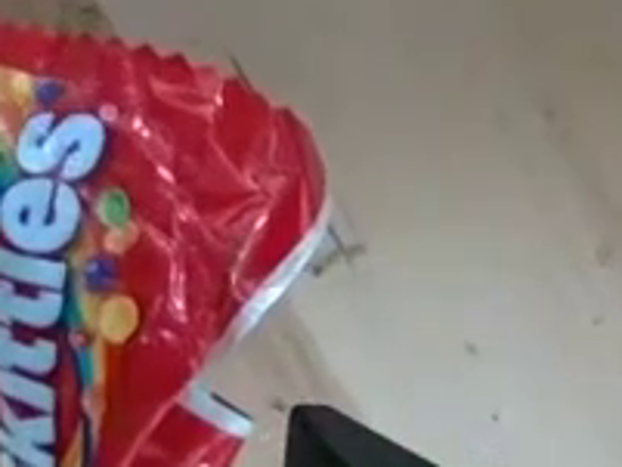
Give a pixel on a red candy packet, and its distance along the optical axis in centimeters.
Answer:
[85,298], 12.0 centimeters

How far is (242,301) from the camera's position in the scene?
0.12 metres

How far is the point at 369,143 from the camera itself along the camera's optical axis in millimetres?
148

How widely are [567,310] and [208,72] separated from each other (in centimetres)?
6.6

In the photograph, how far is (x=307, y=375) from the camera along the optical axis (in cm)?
16.0

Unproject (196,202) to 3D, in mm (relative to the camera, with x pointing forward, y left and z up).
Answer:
(121, 14, 4)

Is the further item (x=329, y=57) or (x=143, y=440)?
(x=329, y=57)

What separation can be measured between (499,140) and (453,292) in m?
0.02

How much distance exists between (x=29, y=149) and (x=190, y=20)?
3.4cm

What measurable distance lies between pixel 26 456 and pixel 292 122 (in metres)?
0.05

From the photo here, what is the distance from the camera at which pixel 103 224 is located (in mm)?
119

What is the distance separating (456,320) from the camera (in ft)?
0.52

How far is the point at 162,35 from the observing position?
142mm

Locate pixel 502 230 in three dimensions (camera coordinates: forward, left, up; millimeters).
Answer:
(153, -26, 0)

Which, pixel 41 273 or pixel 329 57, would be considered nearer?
pixel 41 273

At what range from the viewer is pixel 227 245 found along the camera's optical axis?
0.400ft

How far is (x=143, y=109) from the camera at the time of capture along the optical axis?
12.0 cm
